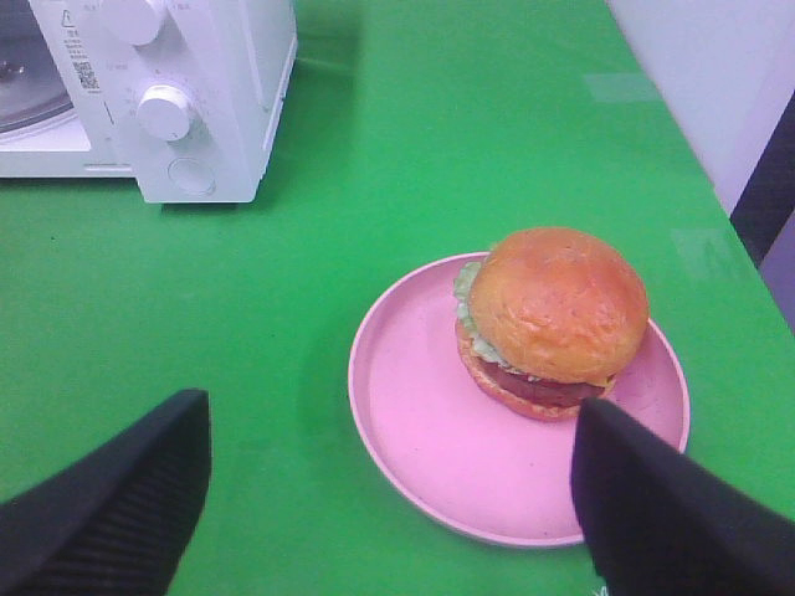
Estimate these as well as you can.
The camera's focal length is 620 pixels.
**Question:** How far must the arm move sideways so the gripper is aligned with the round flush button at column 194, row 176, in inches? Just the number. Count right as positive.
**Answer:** -6

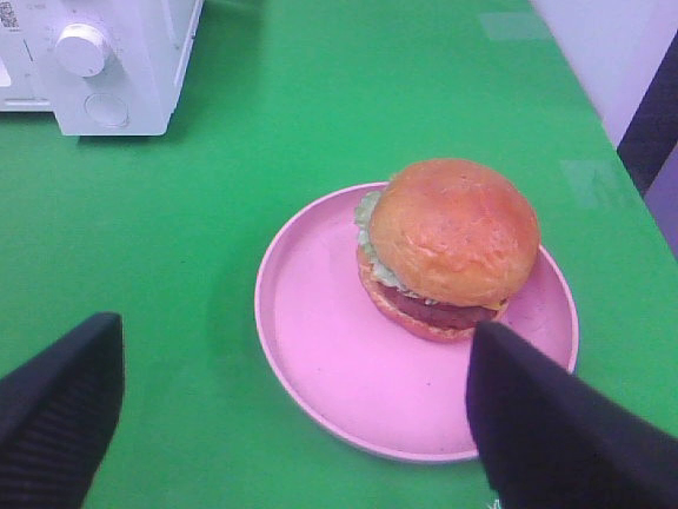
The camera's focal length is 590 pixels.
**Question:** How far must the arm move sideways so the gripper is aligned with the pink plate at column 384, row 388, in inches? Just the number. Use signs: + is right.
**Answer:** 2

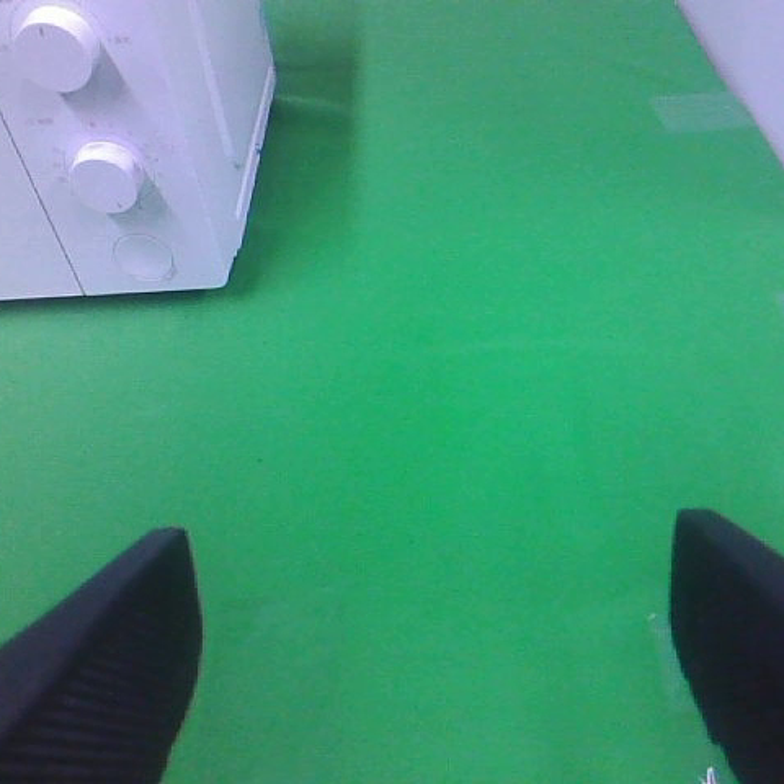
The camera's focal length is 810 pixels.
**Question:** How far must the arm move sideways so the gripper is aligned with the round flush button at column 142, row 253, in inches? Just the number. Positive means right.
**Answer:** -6

